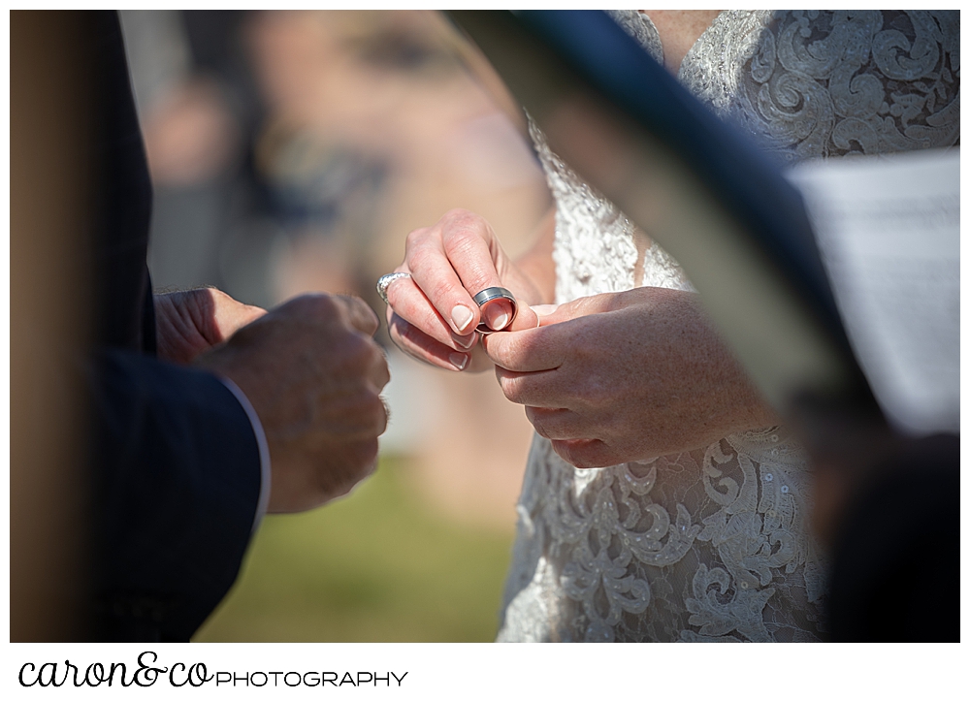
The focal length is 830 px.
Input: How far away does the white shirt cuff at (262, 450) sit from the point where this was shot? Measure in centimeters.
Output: It's roughly 38 cm from the lens.
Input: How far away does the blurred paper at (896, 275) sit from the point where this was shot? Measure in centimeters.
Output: It's roughly 40 cm from the lens.
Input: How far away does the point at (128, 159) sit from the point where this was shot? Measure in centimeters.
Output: It's roughly 38 cm from the lens.
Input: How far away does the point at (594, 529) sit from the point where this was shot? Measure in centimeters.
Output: It's roughly 49 cm from the lens.
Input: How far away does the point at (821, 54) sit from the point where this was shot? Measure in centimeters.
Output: It's roughly 43 cm from the lens.
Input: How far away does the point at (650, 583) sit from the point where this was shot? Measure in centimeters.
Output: It's roughly 47 cm from the lens.
